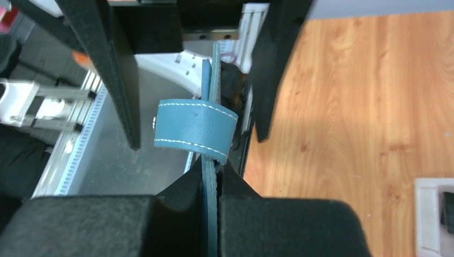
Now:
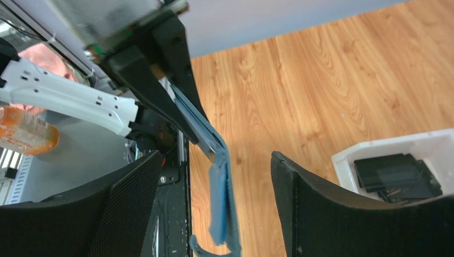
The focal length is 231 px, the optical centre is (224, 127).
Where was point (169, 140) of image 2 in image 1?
[239, 106]
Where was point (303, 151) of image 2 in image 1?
[381, 161]
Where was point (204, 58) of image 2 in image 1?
hidden
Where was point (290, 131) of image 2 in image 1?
[372, 134]
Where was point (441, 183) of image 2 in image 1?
out of view
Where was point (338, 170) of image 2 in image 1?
[419, 196]
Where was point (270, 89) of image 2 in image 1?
[362, 79]
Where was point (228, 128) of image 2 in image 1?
[301, 110]
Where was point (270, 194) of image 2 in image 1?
[328, 193]
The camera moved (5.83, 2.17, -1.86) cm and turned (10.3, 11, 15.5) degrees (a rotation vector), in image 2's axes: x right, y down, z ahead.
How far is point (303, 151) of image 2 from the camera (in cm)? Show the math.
In image 1: (381, 161)
Lens distortion: small
With the camera's turn undone = (381, 161) rotated by (-10.3, -11, -15.5) degrees = (335, 164)
Parallax in x = 335 - 303 = 32 px
Pixels from centre = 335 - 224 = 111 px
Depth = (focal length · move right - pixels from centre · move ahead) / parallax = (231 · 5.83 - 111 · (-1.86)) / 32 = (1346.73 - (-206.46)) / 32 = 1553.19 / 32 = 48.5 cm
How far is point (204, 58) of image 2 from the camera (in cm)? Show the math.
In image 1: hidden, so can't triangulate
Depth by eye ≈ 67.9 cm
